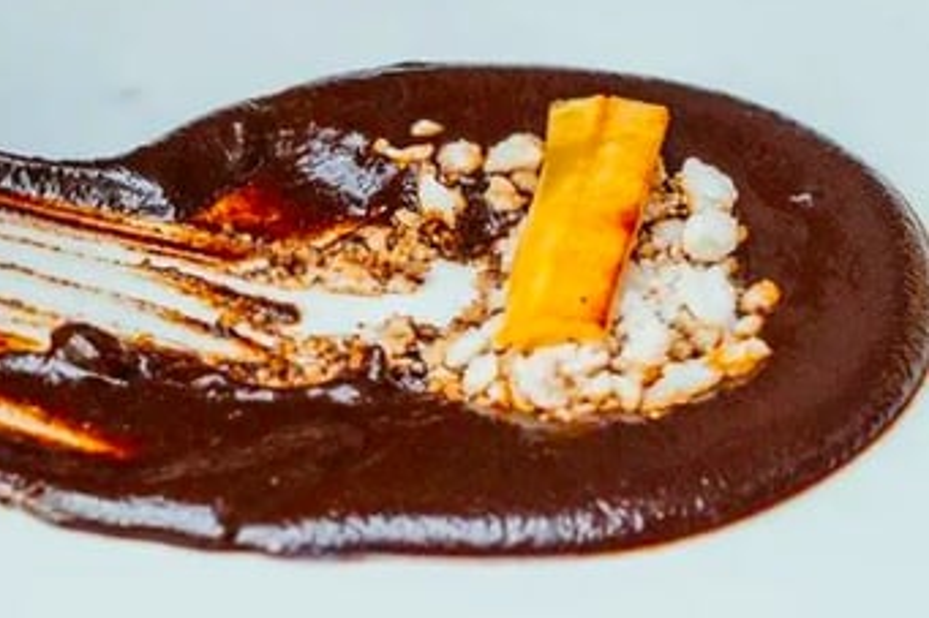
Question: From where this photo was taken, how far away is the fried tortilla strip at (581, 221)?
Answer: It's about 81.2cm away.

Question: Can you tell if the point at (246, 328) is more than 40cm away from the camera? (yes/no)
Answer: Yes.

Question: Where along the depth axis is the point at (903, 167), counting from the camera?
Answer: Roughly 85.2cm.

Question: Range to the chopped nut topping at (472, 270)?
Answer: Estimated at 82.5cm.

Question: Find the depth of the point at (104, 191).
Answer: The depth is 84.9cm.

